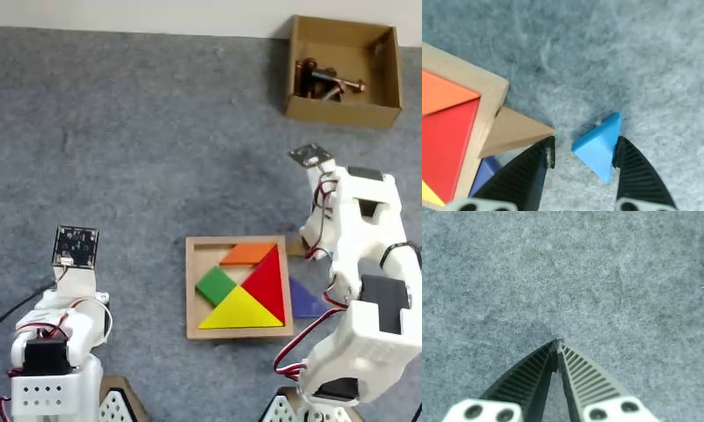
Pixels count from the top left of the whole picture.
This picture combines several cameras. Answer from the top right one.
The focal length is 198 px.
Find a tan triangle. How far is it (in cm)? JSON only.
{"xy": [511, 130], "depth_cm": 10.8}
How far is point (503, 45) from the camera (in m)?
0.097
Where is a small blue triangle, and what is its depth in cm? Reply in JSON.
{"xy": [598, 142], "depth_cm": 10.9}
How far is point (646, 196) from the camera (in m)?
0.079
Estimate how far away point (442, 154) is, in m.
0.119
